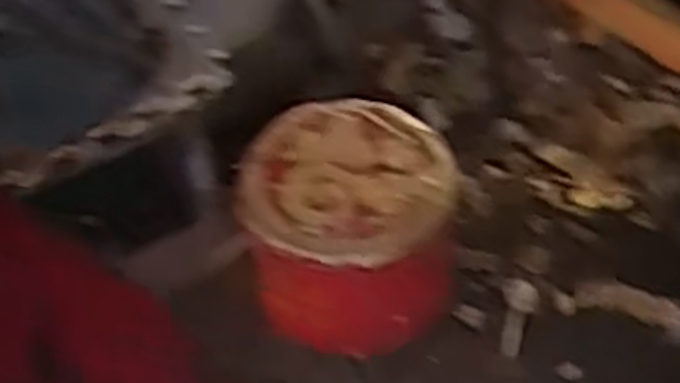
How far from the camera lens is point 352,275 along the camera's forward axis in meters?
1.574

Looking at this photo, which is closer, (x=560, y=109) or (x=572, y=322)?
(x=572, y=322)

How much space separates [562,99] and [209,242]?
2.209 feet

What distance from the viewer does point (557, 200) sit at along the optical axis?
6.162ft

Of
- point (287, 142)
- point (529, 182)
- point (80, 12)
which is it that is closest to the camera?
point (80, 12)

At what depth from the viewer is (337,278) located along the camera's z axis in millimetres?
1590

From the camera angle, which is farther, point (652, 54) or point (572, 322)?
point (652, 54)

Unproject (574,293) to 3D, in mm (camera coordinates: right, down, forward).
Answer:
(360, 158, 1742)

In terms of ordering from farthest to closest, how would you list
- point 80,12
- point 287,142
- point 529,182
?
point 529,182 > point 287,142 > point 80,12

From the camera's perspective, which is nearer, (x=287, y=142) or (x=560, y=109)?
(x=287, y=142)

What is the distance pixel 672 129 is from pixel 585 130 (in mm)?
141

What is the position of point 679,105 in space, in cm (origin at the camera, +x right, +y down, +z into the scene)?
(56.6, -14.3, 189.9)

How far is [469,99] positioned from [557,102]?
0.512ft

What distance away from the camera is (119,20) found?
157.4 centimetres

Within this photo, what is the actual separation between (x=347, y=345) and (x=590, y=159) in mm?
532

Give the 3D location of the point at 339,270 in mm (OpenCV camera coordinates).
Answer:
(-1, 110, 1570)

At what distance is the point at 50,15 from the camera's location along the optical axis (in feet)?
5.001

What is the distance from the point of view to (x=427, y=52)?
6.865ft

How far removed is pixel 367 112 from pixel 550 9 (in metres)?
0.535

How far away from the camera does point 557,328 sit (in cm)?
170.1

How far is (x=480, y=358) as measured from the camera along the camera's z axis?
5.539 feet

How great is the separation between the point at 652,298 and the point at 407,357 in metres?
0.383

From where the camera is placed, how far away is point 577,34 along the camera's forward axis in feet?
6.694
